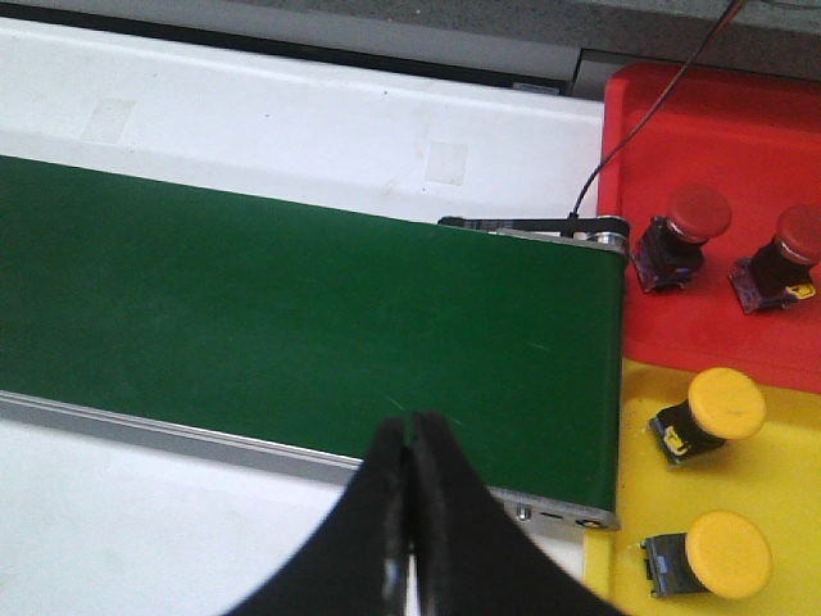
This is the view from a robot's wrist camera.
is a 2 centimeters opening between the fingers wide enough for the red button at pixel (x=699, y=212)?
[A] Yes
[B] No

B

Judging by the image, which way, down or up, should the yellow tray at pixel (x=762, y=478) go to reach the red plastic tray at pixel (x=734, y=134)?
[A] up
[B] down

A

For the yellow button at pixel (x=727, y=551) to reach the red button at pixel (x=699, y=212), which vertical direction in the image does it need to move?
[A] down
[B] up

B

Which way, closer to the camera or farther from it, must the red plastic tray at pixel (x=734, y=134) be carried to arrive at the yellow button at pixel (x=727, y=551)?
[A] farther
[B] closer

B

